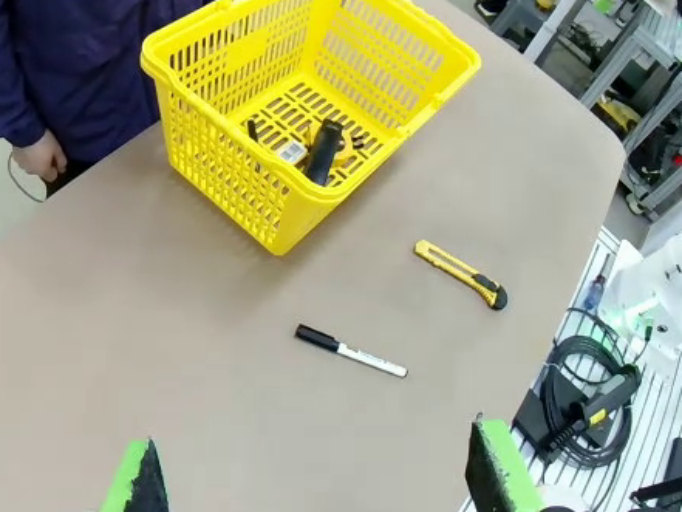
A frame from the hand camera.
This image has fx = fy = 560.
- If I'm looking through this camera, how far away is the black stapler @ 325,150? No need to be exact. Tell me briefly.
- 0.67 metres from the camera.
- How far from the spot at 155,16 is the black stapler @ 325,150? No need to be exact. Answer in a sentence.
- It comes to 0.34 metres.
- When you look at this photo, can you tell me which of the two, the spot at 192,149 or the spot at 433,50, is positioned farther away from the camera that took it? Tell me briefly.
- Farther: the spot at 433,50
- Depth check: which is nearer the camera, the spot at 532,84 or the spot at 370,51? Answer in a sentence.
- The spot at 370,51 is closer.
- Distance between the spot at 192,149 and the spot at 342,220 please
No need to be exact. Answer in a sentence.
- They're about 0.22 metres apart.
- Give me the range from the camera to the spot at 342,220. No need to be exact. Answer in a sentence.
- It's roughly 0.72 metres from the lens.
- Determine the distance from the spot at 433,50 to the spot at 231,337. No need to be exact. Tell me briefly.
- Approximately 0.46 metres.
